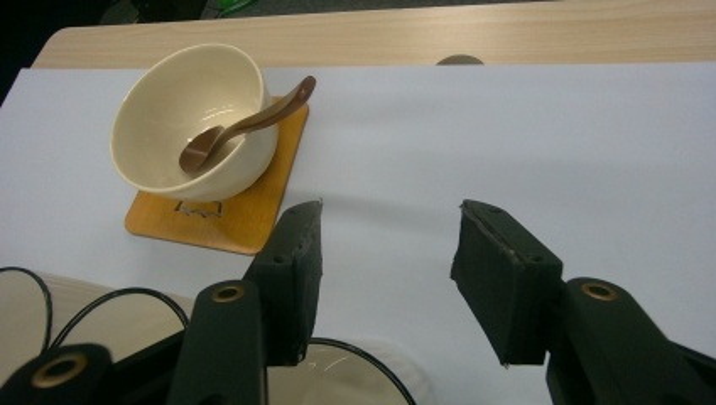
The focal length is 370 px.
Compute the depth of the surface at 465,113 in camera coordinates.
0.278 m
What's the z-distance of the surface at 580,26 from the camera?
0.305 m
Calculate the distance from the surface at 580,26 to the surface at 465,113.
0.136 m
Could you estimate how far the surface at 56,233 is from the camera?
0.335 m
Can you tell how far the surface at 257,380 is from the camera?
0.049 m
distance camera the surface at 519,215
0.241 m
